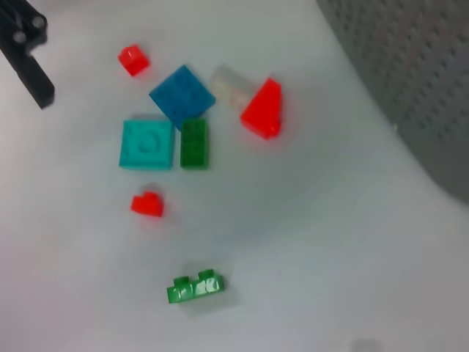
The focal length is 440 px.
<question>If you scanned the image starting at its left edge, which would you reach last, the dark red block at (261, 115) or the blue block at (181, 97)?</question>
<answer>The dark red block</answer>
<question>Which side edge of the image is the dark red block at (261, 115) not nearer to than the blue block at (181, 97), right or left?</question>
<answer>Left</answer>
